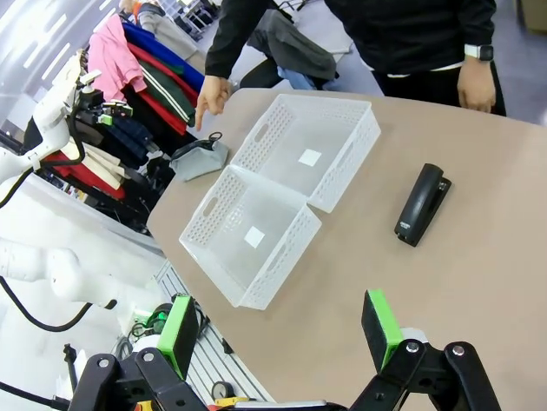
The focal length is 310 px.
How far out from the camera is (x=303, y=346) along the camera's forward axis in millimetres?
469

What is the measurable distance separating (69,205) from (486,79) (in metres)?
2.28

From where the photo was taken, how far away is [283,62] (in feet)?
6.63

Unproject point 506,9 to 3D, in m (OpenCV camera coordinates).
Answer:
(1.726, -1.463, 1.534)

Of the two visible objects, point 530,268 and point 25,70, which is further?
point 25,70

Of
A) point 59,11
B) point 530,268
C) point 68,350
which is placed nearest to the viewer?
point 530,268

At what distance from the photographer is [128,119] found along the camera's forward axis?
180.0 cm

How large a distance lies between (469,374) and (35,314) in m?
2.24

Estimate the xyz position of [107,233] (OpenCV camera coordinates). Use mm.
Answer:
(-1167, 191, 2000)

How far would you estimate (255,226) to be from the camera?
2.227 feet

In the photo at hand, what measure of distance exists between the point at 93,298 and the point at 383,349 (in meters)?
0.99

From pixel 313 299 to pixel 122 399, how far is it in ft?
1.45

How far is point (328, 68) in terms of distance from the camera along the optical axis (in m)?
2.08

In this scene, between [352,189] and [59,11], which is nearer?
[352,189]

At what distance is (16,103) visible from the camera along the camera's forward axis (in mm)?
3455

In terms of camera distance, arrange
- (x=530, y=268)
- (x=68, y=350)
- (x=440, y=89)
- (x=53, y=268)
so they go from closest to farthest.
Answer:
1. (x=530, y=268)
2. (x=440, y=89)
3. (x=53, y=268)
4. (x=68, y=350)

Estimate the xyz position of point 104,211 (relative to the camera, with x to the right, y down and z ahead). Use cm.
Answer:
(-147.9, 4.9, 249.6)

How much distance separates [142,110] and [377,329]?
79.85 inches

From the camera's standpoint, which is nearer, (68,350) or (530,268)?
(530,268)

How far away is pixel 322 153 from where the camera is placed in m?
0.65

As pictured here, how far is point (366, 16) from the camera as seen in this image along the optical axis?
1.835 ft

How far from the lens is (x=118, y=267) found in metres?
1.97

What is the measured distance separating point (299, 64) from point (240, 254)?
1.75 metres
